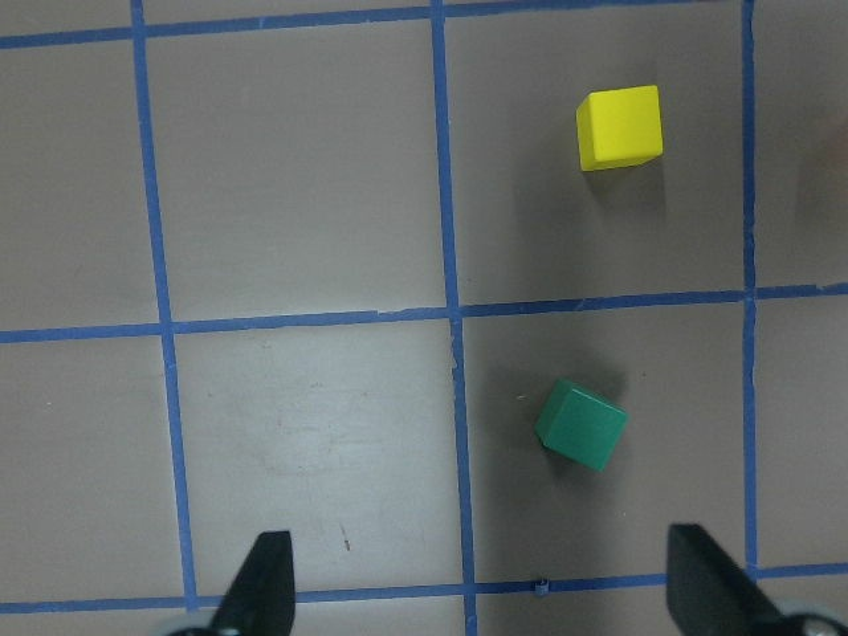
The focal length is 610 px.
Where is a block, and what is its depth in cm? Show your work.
Location: (619, 126)
Endpoints: (578, 133), (660, 123)
Size in the image = sqrt((660 - 578)^2 + (133 - 123)^2) = 83 px
Actual size: about 5.9 cm
Depth = focal length * actual size / size in the image = 610 * 5.9 / 83 = 43.4 cm
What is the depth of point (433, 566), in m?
0.526
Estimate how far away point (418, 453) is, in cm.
51.7
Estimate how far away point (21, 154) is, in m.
0.499
